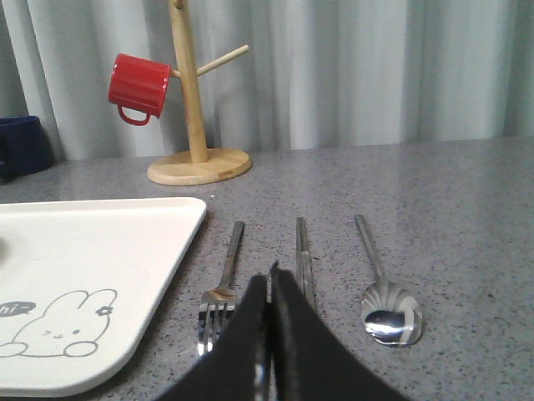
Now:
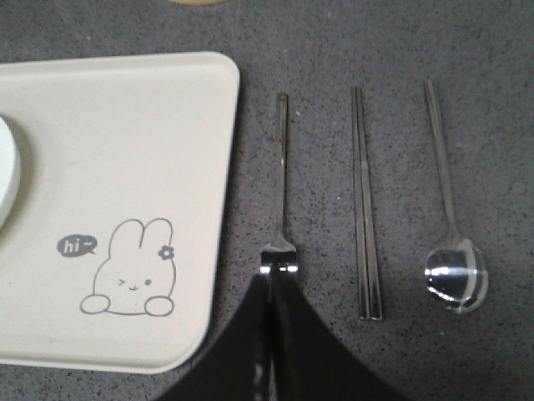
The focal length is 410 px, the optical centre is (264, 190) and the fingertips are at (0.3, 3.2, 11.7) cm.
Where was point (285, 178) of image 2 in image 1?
[235, 264]
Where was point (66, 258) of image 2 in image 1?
out of view
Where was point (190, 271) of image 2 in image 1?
[124, 322]
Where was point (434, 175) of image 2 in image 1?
[366, 261]
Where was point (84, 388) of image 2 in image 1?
out of view
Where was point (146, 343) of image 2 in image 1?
[54, 375]
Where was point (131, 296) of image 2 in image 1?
[53, 343]
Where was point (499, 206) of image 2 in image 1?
[425, 278]
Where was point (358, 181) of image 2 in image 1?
[300, 262]
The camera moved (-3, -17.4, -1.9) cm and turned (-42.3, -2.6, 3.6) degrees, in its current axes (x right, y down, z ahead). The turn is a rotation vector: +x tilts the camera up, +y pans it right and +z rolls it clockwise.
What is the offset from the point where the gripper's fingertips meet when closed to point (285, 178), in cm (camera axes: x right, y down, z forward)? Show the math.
In image 1: (235, 264)
Lens distortion: small
With the camera's turn undone = (235, 264) rotated by (42.3, 2.6, -3.6) degrees = (246, -65)
Shift in y = -65 - 178 = -243 px
Pixels from centre = -65 - 190 = -255 px
Depth = (focal length * move down - pixels from centre * move ahead) / shift = (410 * (-17.4) - (-255) * (-1.9)) / (-243) = (-7134 - 484.5) / (-243) = -7618.5 / (-243) = 31.4 cm
Right of the camera = (x - centre x) * depth / focal length = (285 - 264) * 31.4 / 410 = 1.6 cm
Down from the camera = (y - centre y) * depth / focal length = (178 - 190) * 31.4 / 410 = -0.9 cm
Offset = (right, down, depth) - fingertips = (1.6, -0.9, 31.4) - (0.3, 3.2, 11.7) = (1.3, -4.1, 19.7) cm
Between the fingers? no
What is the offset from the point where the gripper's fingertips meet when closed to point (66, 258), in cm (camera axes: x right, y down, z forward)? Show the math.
In image 1: out of view, so can't triangulate
Estimated depth ~ 30.8 cm
Right of the camera ~ -14.7 cm
Down from the camera ~ 5.0 cm
Offset = (right, down, depth) - fingertips = (-14.7, 5.0, 30.8) - (0.3, 3.2, 11.7) = (-15.0, 1.8, 19.1) cm
Between the fingers? no
